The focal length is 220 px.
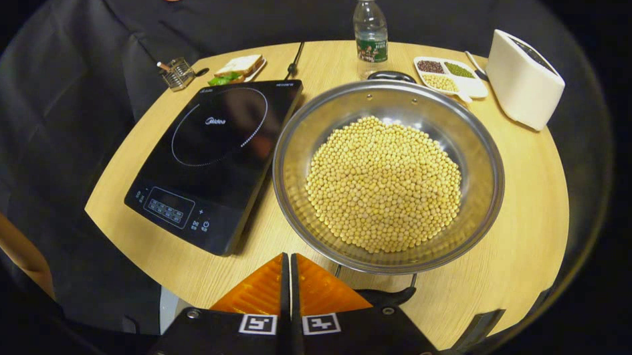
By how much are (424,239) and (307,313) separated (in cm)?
18.0

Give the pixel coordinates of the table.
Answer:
(527, 199)

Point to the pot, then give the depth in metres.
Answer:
(388, 175), 0.257 metres

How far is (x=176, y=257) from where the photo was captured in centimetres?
25.8

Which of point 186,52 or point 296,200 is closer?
point 296,200

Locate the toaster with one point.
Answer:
(523,78)

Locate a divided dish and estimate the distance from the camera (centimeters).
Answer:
(450, 75), 33.5 centimeters

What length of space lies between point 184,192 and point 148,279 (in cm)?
87.2

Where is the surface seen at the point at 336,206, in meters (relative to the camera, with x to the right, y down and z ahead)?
(0.024, 0.039, 0.249)

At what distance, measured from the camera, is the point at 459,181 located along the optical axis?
230 mm

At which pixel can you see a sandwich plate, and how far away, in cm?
(237, 69), 42.3 cm

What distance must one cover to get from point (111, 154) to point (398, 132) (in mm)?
1071

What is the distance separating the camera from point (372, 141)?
28.1 cm

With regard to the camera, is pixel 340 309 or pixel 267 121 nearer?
pixel 340 309

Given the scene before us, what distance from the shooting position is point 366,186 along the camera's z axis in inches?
10.04

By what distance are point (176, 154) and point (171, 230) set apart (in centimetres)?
15.0

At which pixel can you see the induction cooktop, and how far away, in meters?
(215, 162), 0.277 meters

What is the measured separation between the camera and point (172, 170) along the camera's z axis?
28.0cm

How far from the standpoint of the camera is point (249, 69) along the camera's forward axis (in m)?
0.433

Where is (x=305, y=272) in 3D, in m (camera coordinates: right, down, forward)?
(-0.004, 0.062, 0.113)

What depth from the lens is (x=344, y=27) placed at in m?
0.488

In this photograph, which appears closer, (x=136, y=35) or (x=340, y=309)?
(x=340, y=309)

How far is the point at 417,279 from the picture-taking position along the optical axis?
0.203 meters
